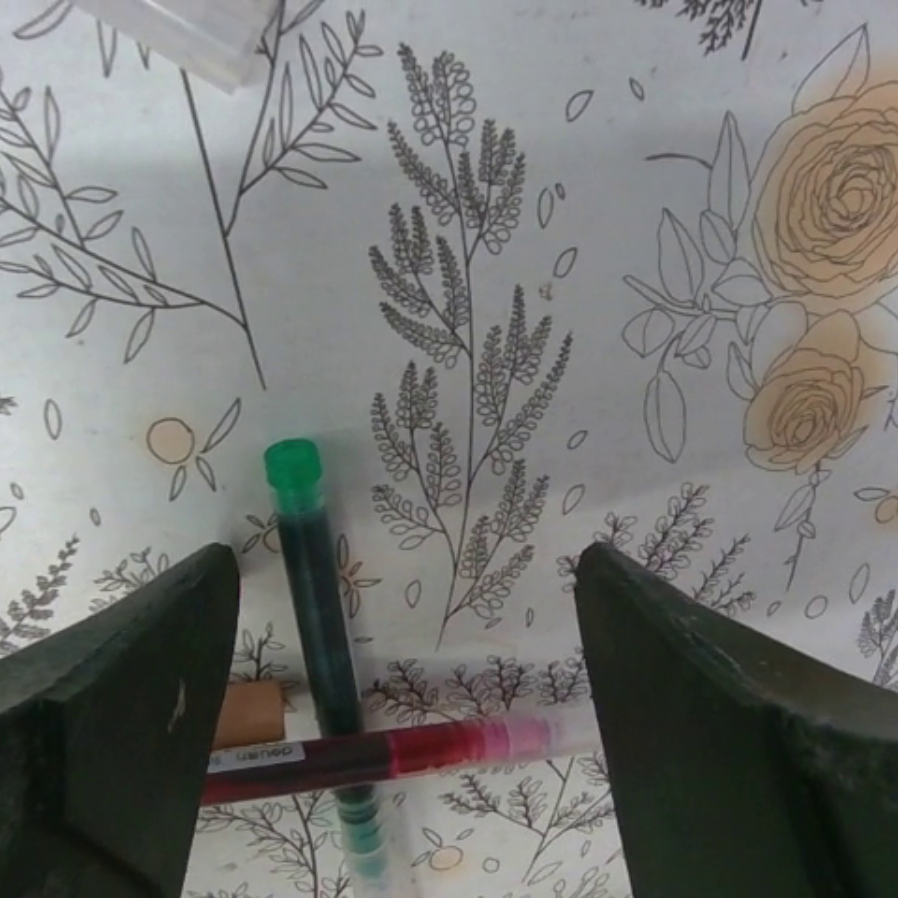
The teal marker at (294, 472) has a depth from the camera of 0.139 m.
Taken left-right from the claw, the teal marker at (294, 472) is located 0.019 m left.
